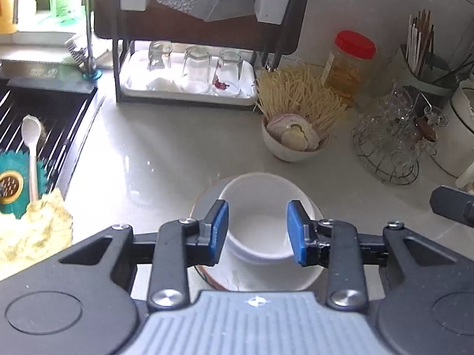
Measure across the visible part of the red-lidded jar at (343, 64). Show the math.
Actual size ≈ 9.8 cm
Edges: (328, 58), (369, 76)
Apparent size = √((369 - 328)² + (76 - 58)²) = 45 px
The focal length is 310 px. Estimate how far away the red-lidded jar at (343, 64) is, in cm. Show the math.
Distance = focal length × actual size / apparent size = 310 × 9.8 / 45 = 67.5 cm
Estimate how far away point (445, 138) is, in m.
0.616
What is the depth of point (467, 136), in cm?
56.1
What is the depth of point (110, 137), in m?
0.479
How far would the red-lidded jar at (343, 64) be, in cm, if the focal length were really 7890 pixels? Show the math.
Distance = focal length × actual size / apparent size = 7890 × 9.8 / 45 = 1718.3 cm
